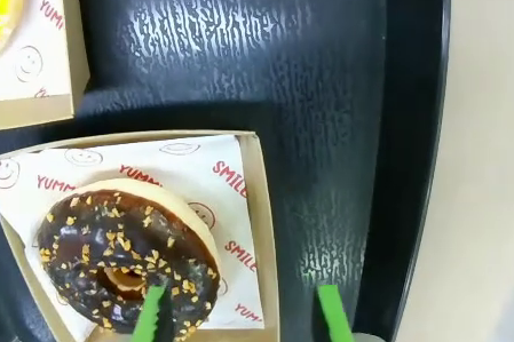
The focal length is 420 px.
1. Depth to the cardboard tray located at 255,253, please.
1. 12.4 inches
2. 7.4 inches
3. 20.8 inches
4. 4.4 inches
2
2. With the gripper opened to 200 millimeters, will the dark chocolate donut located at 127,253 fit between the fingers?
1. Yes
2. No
1
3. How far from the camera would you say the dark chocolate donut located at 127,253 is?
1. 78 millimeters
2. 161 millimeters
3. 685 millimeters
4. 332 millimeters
2
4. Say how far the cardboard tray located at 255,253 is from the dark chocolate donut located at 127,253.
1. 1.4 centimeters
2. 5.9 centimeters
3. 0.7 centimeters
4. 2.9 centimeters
2
